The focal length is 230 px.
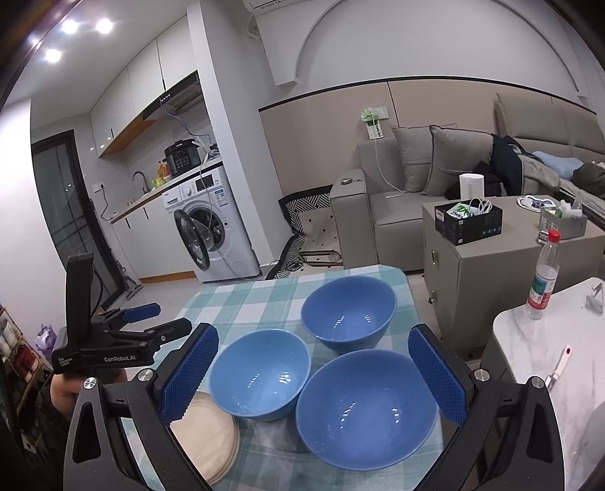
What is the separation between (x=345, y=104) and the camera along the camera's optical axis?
1430mm

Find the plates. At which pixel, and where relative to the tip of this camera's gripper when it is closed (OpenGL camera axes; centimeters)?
[206, 440], offset (-18.2, -26.6, -14.3)

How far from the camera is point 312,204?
1891mm

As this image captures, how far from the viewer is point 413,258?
1139 mm

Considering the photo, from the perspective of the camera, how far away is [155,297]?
187.1 cm

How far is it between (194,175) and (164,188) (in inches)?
13.91

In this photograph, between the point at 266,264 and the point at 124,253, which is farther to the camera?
the point at 124,253

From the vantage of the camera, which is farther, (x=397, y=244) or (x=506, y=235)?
(x=397, y=244)

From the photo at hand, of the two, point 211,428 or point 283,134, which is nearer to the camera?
point 211,428

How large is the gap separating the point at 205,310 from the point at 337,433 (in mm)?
539

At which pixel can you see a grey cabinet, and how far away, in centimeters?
(492,261), 45.0 centimeters

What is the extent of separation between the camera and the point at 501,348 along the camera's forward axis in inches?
14.06

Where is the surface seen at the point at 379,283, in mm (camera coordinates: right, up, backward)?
(123, -42, -422)

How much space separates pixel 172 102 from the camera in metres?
1.35

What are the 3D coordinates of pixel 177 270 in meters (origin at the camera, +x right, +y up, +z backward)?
(-1.333, -0.088, -1.993)

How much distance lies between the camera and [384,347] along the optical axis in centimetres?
38.7

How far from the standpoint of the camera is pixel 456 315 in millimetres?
556

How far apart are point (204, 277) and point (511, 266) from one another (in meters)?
1.98

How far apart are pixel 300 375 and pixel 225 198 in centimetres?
132.8
